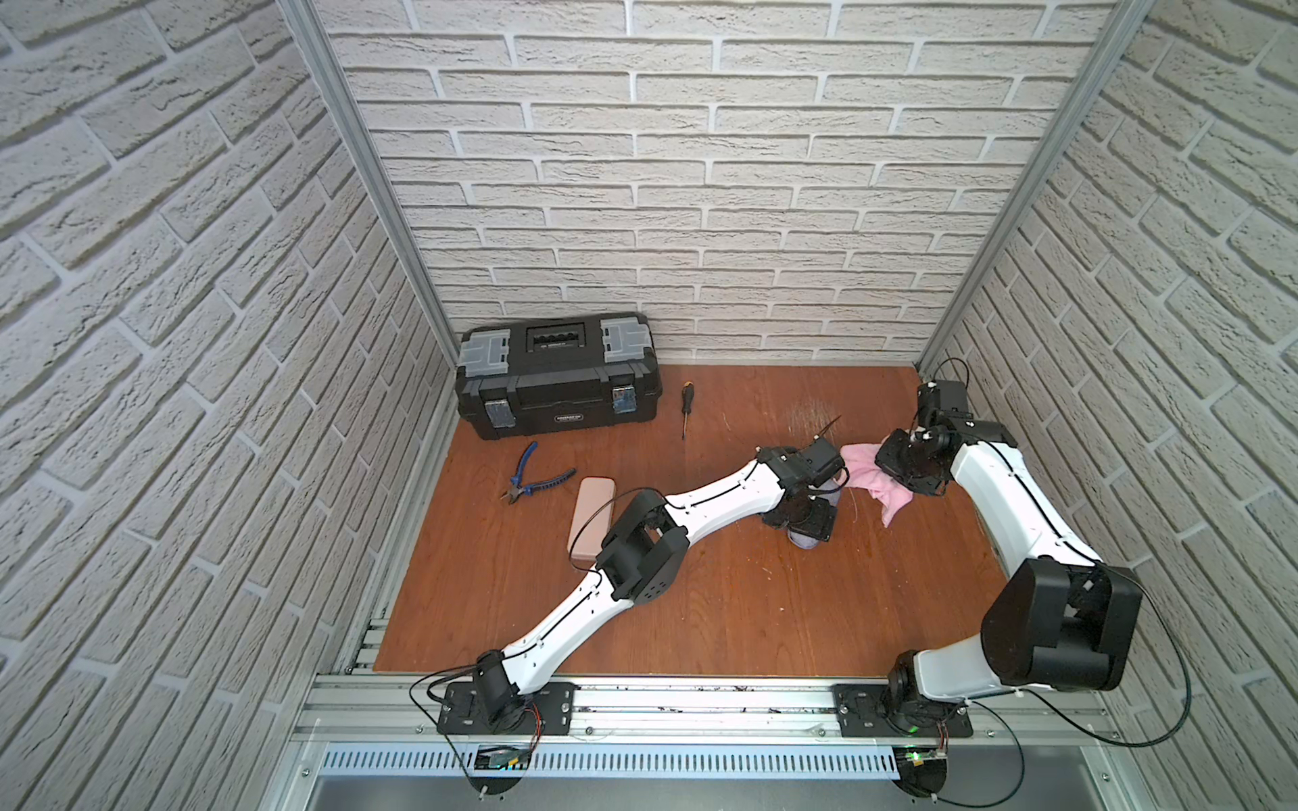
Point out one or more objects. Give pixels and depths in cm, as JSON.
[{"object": "black handled screwdriver", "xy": [686, 397], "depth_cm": 114.2}, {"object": "black plastic toolbox", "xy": [597, 371], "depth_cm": 97.4}, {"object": "blue handled pliers", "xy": [517, 488], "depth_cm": 98.4}]
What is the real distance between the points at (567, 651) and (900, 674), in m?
0.46
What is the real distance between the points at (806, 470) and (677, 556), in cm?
28.3
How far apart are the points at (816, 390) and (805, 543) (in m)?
0.42
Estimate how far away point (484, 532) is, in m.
0.94
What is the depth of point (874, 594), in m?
0.88
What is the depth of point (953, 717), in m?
0.69
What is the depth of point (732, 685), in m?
0.79
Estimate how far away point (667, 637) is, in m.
0.83
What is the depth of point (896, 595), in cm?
87.5
